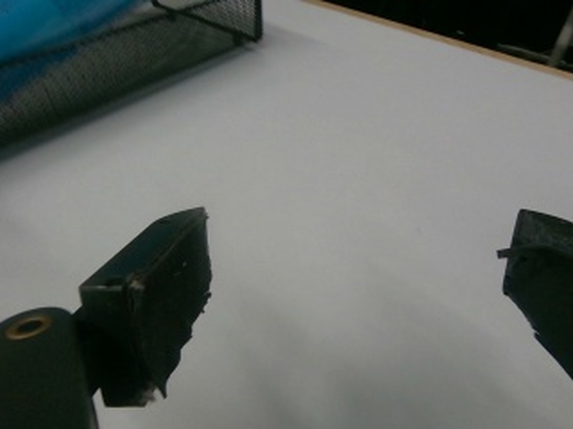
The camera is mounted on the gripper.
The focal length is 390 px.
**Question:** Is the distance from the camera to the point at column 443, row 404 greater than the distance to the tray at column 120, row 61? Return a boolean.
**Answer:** false

